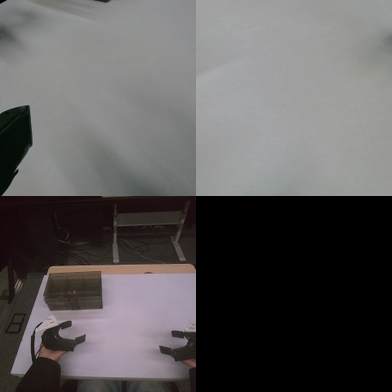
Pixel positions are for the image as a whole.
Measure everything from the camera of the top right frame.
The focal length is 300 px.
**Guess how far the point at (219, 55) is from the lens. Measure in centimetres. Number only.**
26.2

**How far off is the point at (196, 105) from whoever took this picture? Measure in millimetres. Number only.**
209

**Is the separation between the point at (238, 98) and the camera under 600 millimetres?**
Yep

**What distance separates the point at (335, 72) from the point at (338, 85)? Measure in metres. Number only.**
0.020

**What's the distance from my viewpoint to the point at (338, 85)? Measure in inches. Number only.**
11.6

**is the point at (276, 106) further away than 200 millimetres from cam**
Yep

